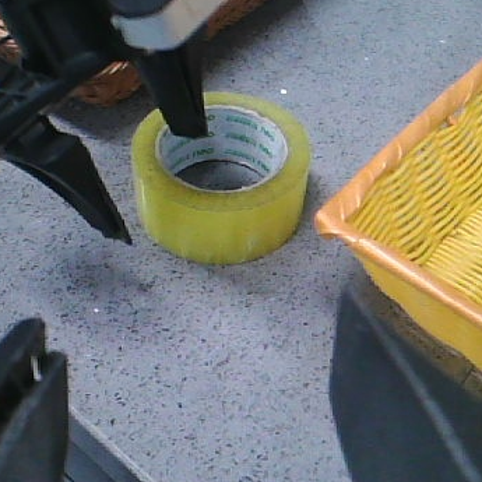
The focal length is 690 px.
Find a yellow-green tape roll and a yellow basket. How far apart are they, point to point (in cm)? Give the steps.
Yellow-green tape roll: pixel (206, 225), depth ≈ 39.4 cm
Yellow basket: pixel (475, 220), depth ≈ 42.4 cm
Offset across the image ≈ 16.6 cm
Depth offset = 42.4 - 39.4 = 3.0 cm
Total distance = √(offset across the image² + depth offset²) = √(16.6² + 3.0²) = 16.9 cm
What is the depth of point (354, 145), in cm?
49.4
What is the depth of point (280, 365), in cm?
36.7
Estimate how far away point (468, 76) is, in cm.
44.5
